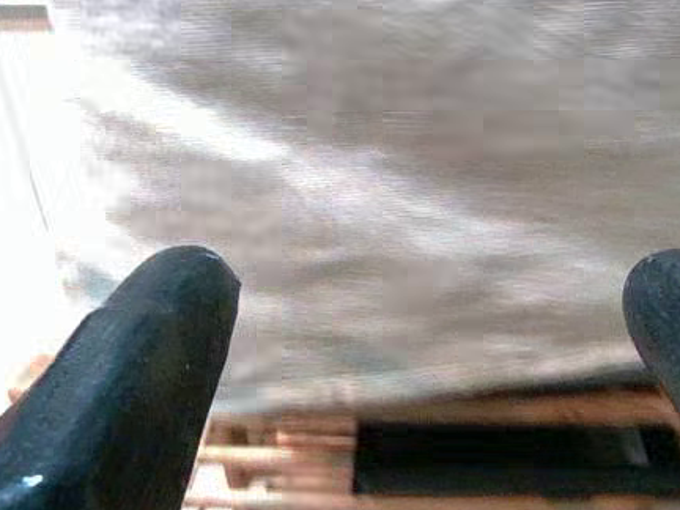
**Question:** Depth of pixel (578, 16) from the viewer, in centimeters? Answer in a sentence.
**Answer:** Along the camera's viewing axis, pixel (578, 16) is 22.5cm out.

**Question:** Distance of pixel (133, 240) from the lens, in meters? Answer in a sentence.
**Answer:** In camera coordinates, pixel (133, 240) has a depth of 0.288m.

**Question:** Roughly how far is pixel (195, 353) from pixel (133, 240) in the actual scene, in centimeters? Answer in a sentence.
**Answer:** From pixel (195, 353) to pixel (133, 240) it is 21.6cm.

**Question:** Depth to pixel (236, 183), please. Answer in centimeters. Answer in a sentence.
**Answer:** The distance from the camera to pixel (236, 183) is 26.6cm.

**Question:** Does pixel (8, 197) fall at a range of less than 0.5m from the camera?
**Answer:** nope

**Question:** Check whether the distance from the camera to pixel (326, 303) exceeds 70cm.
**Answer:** nope

